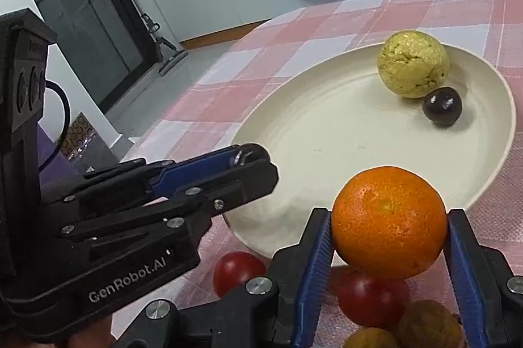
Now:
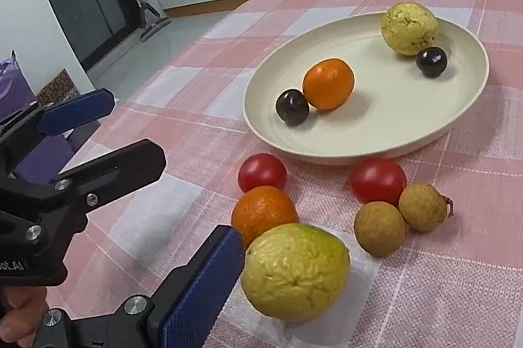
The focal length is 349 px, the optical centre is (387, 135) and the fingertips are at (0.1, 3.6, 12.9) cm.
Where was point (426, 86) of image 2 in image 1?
[437, 141]
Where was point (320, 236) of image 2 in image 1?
out of view
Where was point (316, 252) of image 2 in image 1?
out of view
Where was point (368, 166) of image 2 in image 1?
[360, 278]
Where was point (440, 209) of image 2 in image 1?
[451, 338]
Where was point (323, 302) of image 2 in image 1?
out of view
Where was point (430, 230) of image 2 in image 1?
out of view
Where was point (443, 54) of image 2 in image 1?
[455, 95]
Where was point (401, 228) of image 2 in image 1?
out of view
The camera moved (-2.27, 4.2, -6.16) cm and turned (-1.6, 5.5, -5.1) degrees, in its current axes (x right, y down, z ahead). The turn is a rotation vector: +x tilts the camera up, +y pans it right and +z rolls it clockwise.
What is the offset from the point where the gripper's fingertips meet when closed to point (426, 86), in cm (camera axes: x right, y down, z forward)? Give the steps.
In image 1: (437, 141)
Lens distortion: small
With the camera's turn undone = (437, 141) rotated by (1.6, -5.5, 5.1) degrees = (403, 134)
Disparity in y = 134 − 86 = 48 px
Pixels from centre = 134 − 135 = -1 px
Depth = (focal length × move down − pixels from centre × move ahead) / disparity = (349 × 4.2 − (-1) × (-6.16)) / 48 = (1465.8 − 6.16) / 48 = 1459.64 / 48 = 30.4 cm
Right of the camera = (x − centre x) × depth / focal length = (426 − 387) × 30.4 / 349 = 3.4 cm
Down from the camera = (y − centre y) × depth / focal length = (86 − 135) × 30.4 / 349 = -4.3 cm
From the fingertips = (right, down, depth) − fingertips = (3.4, -4.3, 30.4) − (0.1, 3.6, 12.9) = (3.3, -7.9, 17.5) cm
Is that point where the fingertips would close? no
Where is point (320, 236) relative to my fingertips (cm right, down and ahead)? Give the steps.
In image 1: out of view, so can't triangulate
Estimated depth ≈ 16.4 cm
Right of the camera ≈ -3.3 cm
Down from the camera ≈ 5.0 cm
From the fingertips = (right, down, depth) − fingertips = (-3.3, 5.0, 16.4) − (0.1, 3.6, 12.9) = (-3.4, 1.4, 3.5) cm
Is that point where the fingertips would close? no
